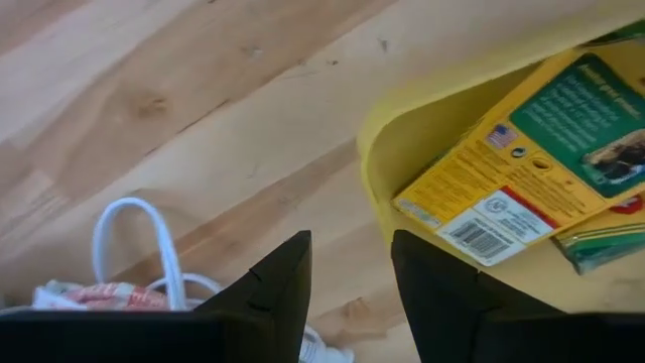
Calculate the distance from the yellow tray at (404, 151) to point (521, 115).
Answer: Roughly 1.9 inches.
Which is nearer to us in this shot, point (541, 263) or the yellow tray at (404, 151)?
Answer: I'd say the yellow tray at (404, 151).
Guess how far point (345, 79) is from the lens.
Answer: 5.9 inches or so.
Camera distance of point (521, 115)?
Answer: Roughly 4.7 inches.
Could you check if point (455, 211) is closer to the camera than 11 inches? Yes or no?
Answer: Yes
